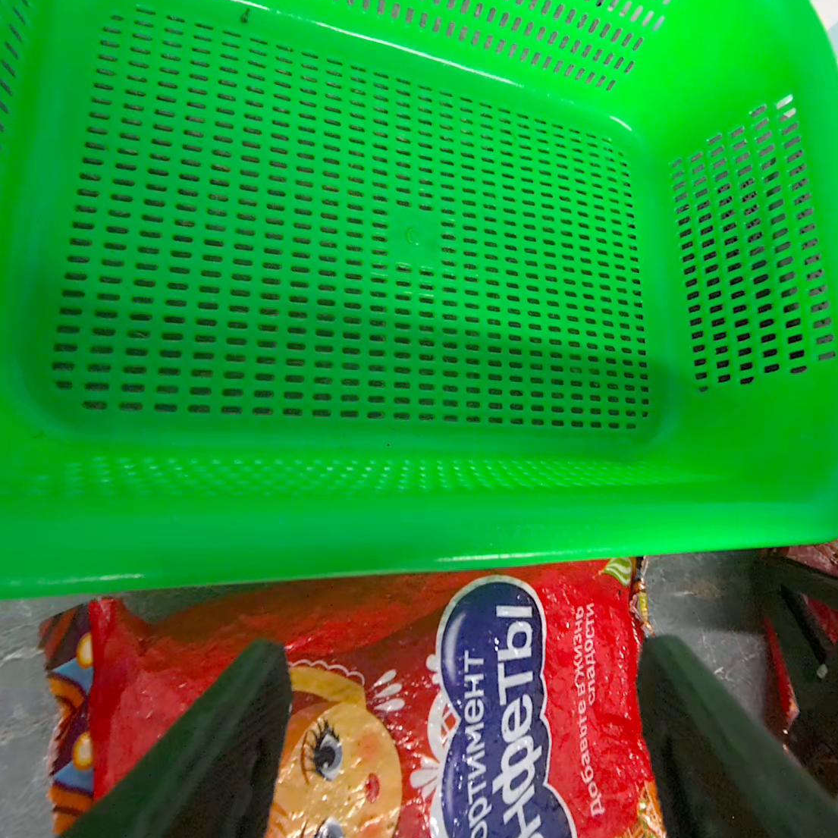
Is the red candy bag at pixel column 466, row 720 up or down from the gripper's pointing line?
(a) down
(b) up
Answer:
(a)
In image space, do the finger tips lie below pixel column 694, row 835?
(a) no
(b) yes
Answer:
(a)
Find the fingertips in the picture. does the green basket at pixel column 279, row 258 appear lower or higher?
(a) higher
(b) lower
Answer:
(a)
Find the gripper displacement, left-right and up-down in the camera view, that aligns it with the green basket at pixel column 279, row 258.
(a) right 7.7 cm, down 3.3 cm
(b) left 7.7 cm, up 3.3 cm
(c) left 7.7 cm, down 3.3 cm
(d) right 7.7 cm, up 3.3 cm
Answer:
(b)
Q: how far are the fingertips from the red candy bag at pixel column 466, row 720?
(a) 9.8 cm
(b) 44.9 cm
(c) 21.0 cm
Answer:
(a)
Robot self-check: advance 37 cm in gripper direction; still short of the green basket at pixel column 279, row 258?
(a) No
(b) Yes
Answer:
(a)
